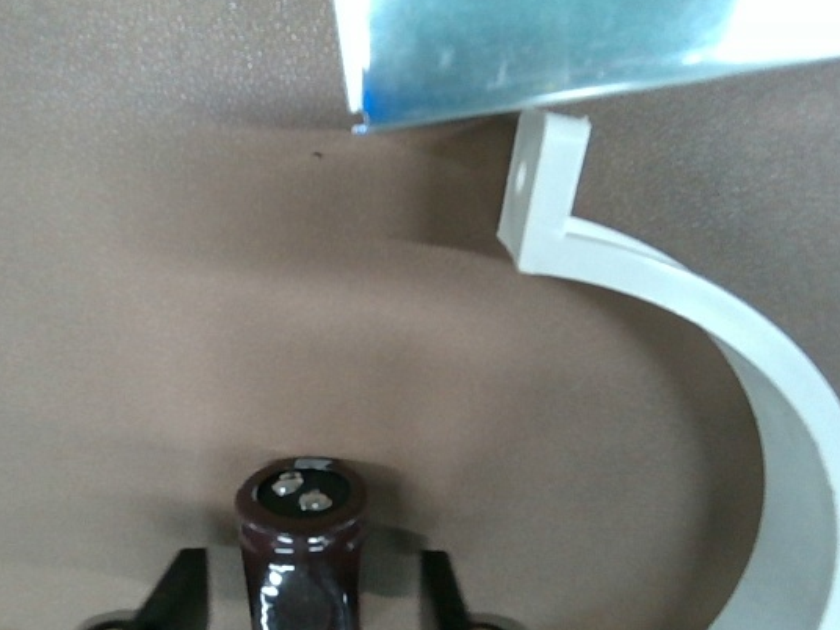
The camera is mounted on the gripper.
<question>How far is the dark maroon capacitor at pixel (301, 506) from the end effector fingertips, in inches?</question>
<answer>1.7</answer>
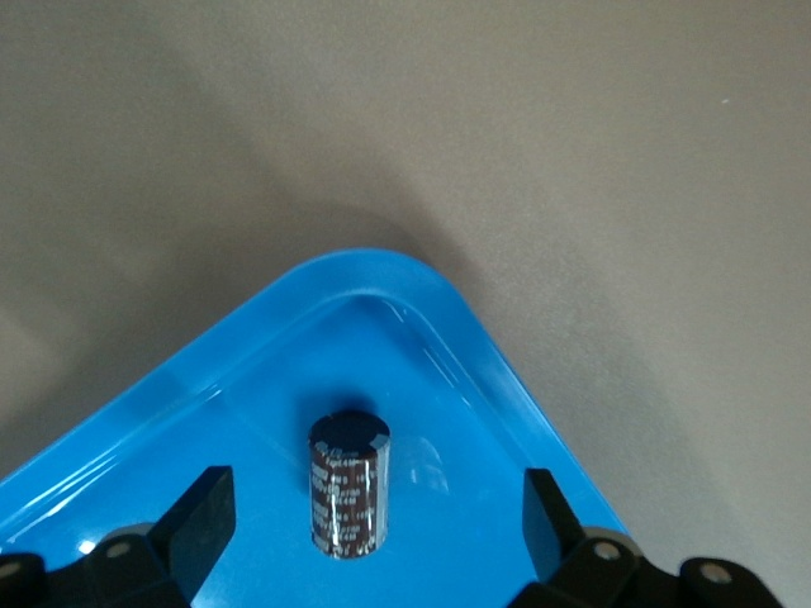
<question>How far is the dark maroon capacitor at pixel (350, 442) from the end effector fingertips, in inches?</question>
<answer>0.8</answer>
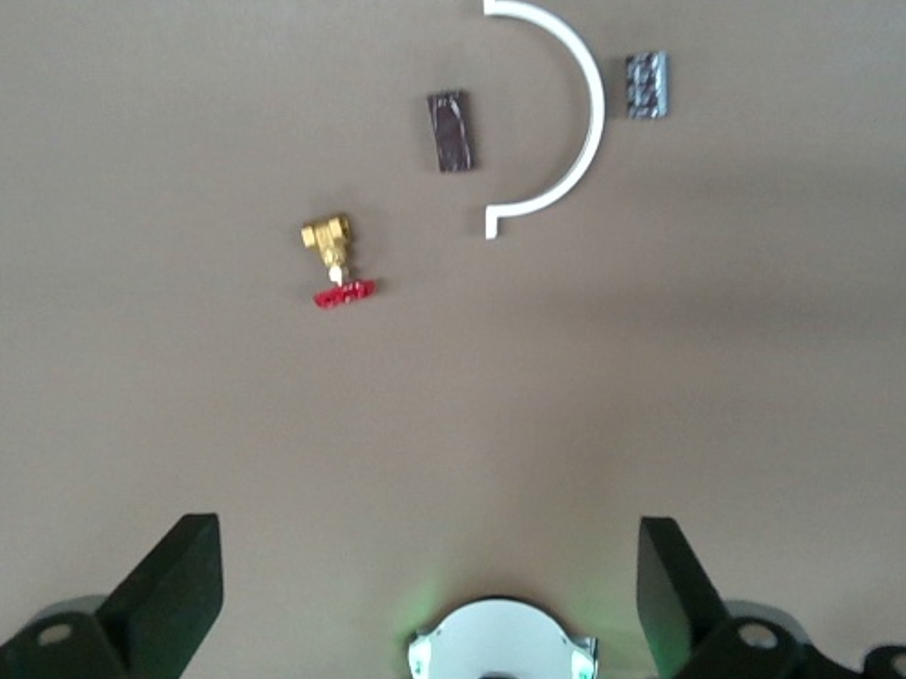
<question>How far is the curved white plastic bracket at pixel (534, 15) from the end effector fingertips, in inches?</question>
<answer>17.6</answer>
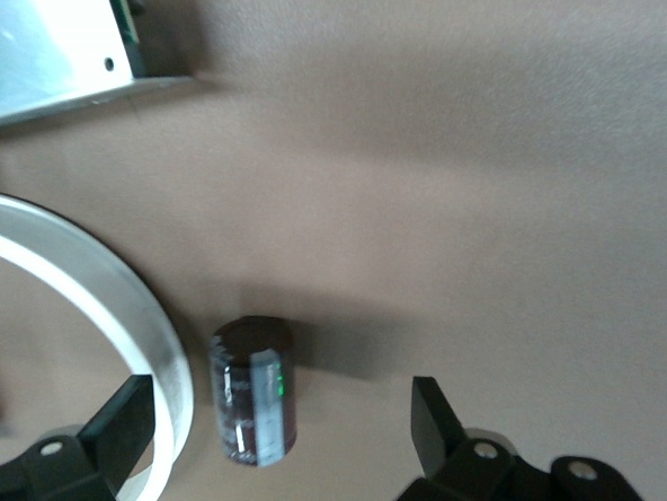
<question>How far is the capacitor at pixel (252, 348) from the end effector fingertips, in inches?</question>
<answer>1.2</answer>
